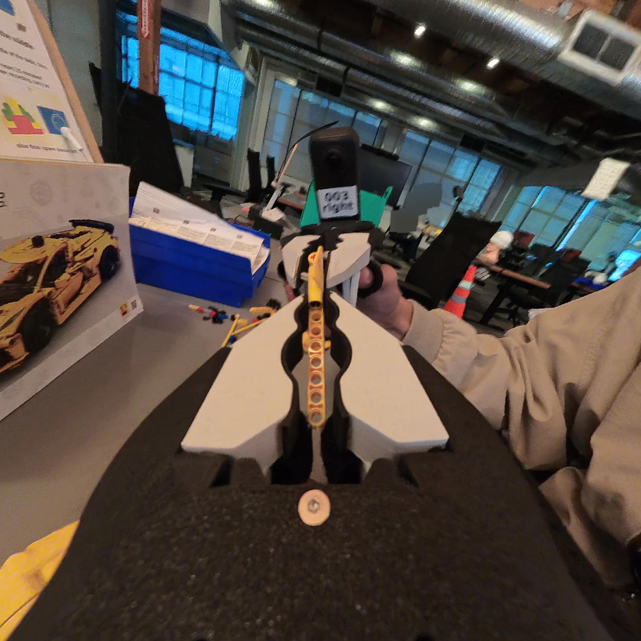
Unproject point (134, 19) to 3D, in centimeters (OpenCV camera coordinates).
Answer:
(-289.6, -466.9, 417.7)

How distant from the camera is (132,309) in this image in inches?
14.90

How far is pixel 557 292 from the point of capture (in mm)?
3362

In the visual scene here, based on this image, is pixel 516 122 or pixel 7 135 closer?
pixel 7 135

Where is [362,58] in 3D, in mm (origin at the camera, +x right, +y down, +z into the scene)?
(644, -4059, 4168)

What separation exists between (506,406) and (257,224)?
0.999 metres

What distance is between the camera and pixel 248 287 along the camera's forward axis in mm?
470

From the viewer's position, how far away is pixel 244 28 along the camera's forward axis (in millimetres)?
4546

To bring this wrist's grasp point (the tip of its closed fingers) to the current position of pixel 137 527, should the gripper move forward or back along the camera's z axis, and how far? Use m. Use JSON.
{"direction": "back", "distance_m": 0.102}

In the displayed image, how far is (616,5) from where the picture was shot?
2827mm

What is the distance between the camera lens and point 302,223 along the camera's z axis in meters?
1.395

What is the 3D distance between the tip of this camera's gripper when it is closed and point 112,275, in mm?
315

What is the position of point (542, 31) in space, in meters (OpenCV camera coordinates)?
(2.079, -2.705, 2.520)

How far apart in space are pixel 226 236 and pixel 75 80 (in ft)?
17.508

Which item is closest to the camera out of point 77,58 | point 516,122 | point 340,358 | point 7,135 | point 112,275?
point 340,358

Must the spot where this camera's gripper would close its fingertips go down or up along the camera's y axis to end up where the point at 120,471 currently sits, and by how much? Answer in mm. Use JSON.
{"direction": "down", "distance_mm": 47}

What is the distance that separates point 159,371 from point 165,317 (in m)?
0.122

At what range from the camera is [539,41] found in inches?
101.07

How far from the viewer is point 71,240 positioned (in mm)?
263

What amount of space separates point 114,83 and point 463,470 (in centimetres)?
77.3

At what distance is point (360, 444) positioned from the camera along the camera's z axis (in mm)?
70

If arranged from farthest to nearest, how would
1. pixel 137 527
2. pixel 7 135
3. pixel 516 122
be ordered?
pixel 516 122 > pixel 7 135 > pixel 137 527

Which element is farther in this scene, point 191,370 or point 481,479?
point 191,370

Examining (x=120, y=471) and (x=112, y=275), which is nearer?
(x=120, y=471)

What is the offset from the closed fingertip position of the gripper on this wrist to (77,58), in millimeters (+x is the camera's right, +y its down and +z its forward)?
(-3271, -3508, 3469)

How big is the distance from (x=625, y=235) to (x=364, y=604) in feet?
25.032

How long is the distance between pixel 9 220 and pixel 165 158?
1398 millimetres
